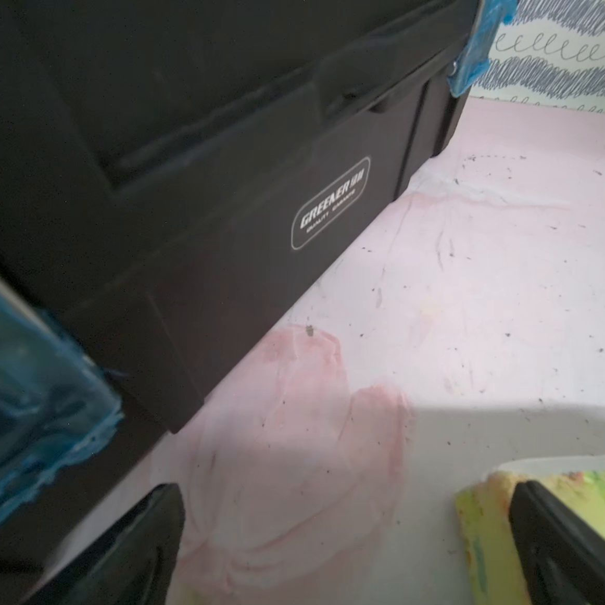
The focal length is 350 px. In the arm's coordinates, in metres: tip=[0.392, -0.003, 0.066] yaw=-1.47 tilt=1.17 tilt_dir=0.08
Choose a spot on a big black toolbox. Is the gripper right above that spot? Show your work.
Big black toolbox: pixel (161, 154)
Spot straight below the gripper: (340, 537)
Error right in the image ≈ -0.042 m
Error up in the image ≈ 0.046 m
Image right, in the arm's axes = (cos(yaw), sin(yaw)) = (cos(-1.47), sin(-1.47)) = (0.101, -0.995)
Image up, in the arm's axes = (-sin(yaw), cos(yaw)) = (0.995, 0.101)
Move = error right × image right + error up × image up = -0.042 × (0.101, -0.995) + 0.046 × (0.995, 0.101) = (0.042, 0.046) m
Goal = tip + move = (0.392, -0.003) + (0.042, 0.046) = (0.434, 0.043) m
Distance to move = √(0.042² + 0.046²) = 0.062 m
Lined up (within 0.02 m)? 0.062 ≥ 0.02, so no
